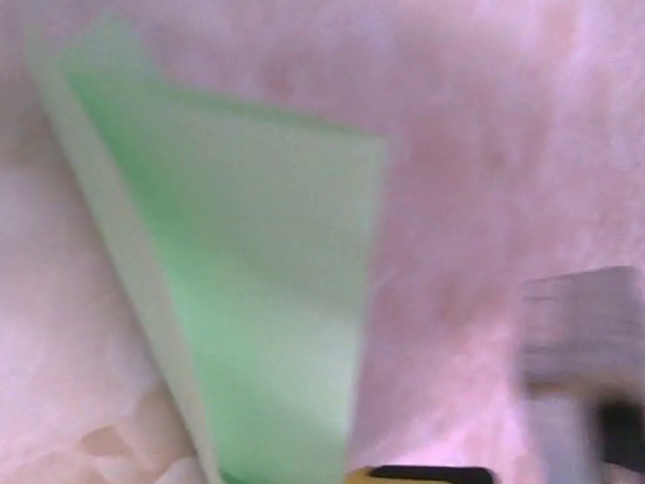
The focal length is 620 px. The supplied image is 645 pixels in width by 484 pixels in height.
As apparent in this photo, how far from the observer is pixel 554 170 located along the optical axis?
36.6 centimetres

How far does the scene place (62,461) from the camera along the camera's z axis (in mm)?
145

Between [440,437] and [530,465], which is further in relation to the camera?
[530,465]

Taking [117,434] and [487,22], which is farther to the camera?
[487,22]

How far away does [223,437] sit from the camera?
0.524 ft

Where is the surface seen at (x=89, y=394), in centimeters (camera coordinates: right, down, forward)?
(-5.6, 3.7, 15.1)

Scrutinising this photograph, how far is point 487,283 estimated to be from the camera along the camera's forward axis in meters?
0.30

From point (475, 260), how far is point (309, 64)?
0.433ft

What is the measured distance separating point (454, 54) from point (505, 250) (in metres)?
0.10

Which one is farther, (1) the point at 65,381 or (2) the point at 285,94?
(2) the point at 285,94

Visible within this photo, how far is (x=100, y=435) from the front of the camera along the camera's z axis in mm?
153

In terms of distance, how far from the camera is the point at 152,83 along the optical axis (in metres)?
0.17

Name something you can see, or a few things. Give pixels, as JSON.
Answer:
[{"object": "paper plane", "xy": [275, 323]}]

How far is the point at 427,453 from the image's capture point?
26.3 cm

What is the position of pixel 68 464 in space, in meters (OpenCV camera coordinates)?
(-0.060, 0.053, 0.146)

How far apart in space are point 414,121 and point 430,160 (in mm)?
19

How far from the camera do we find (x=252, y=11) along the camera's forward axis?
7.55 inches

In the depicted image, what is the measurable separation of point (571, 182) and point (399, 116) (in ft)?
0.63
